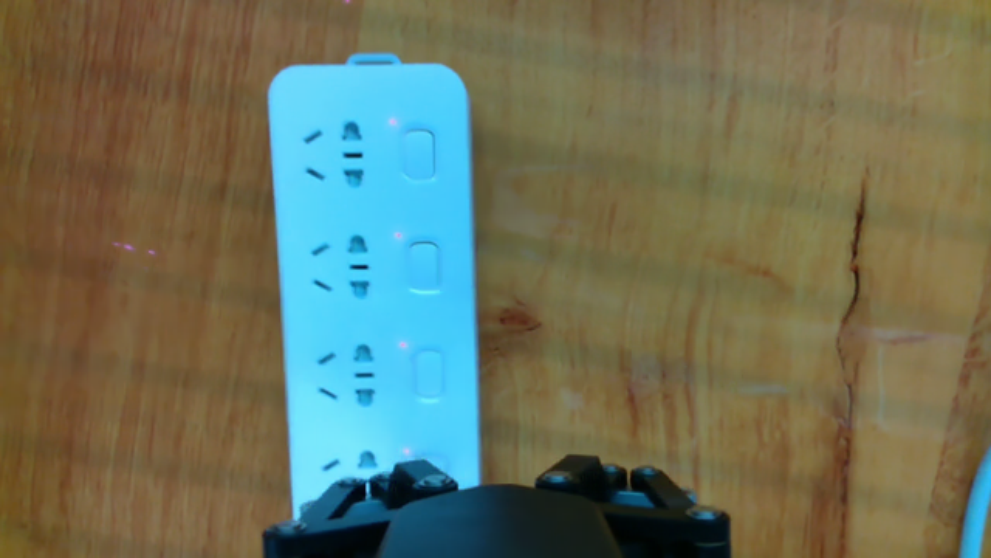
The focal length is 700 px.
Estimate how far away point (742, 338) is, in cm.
30.2
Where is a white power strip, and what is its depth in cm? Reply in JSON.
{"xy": [369, 121], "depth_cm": 26.4}
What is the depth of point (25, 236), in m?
0.297
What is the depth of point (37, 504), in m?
0.310
